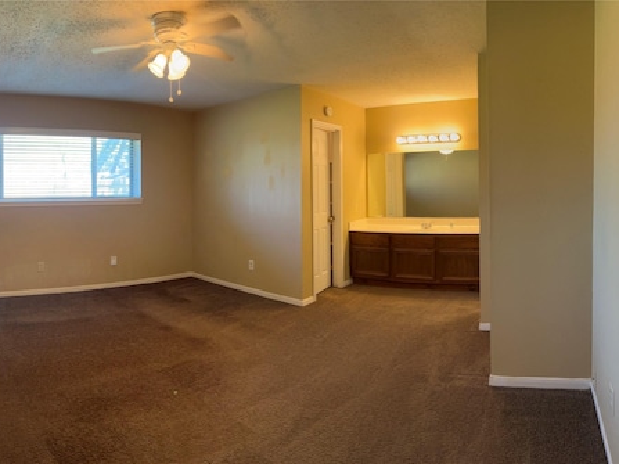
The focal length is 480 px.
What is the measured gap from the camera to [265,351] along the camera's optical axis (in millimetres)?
3837

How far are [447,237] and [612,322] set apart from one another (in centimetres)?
380

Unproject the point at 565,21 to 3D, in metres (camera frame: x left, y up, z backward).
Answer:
(-1.50, 1.25, -3.00)

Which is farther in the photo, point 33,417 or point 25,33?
point 25,33

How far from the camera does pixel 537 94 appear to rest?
307 cm

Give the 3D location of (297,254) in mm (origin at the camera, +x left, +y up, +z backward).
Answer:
(152, -252, -5429)

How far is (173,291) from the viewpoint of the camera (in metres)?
6.08

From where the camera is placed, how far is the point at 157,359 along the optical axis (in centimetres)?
360

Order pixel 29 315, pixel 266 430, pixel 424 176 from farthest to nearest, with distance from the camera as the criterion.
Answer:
pixel 424 176
pixel 29 315
pixel 266 430

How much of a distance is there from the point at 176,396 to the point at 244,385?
453 millimetres

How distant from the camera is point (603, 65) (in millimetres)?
2644

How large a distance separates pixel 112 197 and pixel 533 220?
5204 millimetres

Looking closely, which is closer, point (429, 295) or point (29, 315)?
point (29, 315)

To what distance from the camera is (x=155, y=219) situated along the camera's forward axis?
667cm

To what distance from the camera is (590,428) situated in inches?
105

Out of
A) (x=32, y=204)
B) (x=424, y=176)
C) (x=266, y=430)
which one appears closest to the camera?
(x=266, y=430)

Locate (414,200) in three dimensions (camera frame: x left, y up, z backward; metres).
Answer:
(-1.46, 0.45, -6.91)

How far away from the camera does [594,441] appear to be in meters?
2.54

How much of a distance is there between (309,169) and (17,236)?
372cm

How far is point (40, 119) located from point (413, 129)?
4844mm

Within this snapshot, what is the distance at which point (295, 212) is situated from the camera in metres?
5.44

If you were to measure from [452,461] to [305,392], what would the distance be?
102 centimetres

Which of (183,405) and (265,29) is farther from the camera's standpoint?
(265,29)
